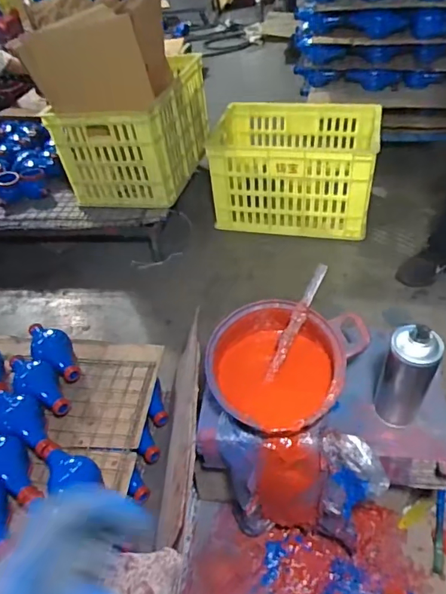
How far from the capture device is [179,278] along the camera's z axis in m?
1.423

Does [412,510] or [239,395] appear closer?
[239,395]

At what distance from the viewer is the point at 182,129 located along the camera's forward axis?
1495 millimetres

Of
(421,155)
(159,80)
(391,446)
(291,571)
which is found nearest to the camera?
(391,446)

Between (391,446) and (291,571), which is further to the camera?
(291,571)

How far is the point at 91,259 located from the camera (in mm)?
1476

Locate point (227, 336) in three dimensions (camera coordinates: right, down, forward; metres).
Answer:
(0.007, 0.063, 0.726)

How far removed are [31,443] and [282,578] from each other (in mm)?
542

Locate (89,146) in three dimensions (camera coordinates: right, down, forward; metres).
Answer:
(-0.403, -0.455, 1.392)

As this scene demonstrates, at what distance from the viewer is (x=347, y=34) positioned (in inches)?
62.57

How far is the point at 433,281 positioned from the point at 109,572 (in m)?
1.159

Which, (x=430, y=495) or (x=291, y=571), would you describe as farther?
(x=430, y=495)

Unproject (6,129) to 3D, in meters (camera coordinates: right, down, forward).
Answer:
(-0.937, -0.724, 2.000)

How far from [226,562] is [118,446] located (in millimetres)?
286

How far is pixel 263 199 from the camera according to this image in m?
1.511

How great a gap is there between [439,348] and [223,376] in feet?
1.004

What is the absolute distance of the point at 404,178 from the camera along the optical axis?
1.746m

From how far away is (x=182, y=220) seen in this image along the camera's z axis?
1672mm

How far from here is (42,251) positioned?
1.542 m

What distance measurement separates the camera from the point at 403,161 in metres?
1.822

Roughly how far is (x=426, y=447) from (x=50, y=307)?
1067 millimetres

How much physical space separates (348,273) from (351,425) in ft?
2.553

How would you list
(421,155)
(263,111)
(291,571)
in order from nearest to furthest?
1. (291,571)
2. (263,111)
3. (421,155)
